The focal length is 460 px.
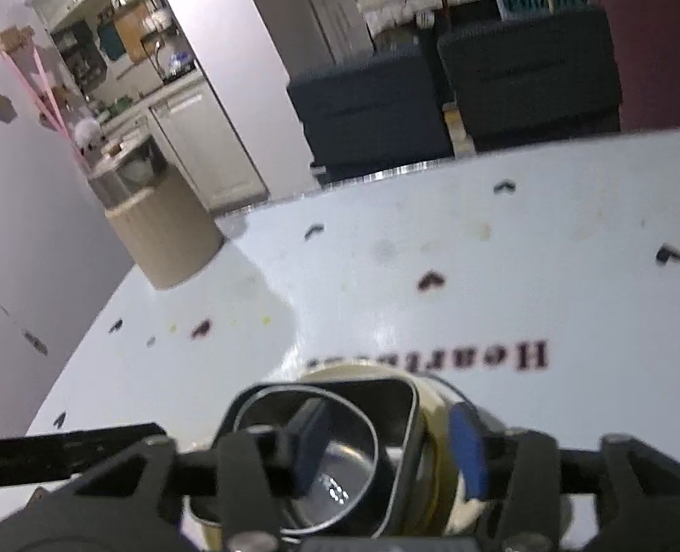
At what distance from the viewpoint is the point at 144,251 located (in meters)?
0.63

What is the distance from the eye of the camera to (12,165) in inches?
35.62

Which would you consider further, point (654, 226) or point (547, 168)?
point (547, 168)

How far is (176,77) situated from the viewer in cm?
222.2

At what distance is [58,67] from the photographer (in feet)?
3.29

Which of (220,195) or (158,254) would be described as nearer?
(158,254)

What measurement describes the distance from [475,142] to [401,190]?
0.42 metres

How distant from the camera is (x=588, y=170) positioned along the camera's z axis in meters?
0.47

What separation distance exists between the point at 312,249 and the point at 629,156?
40.2 cm

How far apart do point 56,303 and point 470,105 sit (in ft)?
3.46

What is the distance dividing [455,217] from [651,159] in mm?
245

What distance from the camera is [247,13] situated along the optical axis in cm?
181.5

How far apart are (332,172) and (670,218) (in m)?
0.86

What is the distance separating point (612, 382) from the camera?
27.6 centimetres

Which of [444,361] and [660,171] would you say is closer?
[444,361]

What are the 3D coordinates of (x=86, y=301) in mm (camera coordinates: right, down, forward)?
(-663, 55, 1083)

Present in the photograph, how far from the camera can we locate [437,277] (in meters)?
0.44

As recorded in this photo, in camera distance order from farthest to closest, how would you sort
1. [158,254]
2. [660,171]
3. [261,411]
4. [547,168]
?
[158,254], [547,168], [660,171], [261,411]

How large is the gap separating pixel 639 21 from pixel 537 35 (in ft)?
2.82

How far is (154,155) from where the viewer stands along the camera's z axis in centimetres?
60.1

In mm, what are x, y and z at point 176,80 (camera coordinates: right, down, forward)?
(-894, -1042, 2224)

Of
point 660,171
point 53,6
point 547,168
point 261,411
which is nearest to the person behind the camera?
point 261,411

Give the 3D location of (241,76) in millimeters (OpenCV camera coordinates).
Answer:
(-492, -958, 2061)
